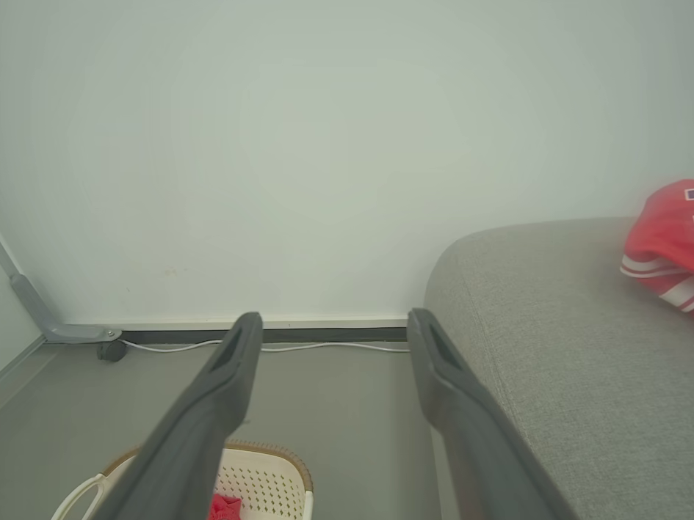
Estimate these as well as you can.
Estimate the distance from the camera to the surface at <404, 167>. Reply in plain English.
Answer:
It's roughly 67.0 cm from the lens.
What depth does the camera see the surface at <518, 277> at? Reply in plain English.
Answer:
Roughly 41.2 cm.
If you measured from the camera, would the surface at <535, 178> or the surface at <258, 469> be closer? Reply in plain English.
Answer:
The surface at <258, 469>, it seems.
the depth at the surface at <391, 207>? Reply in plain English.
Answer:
About 71.0 cm from the camera.
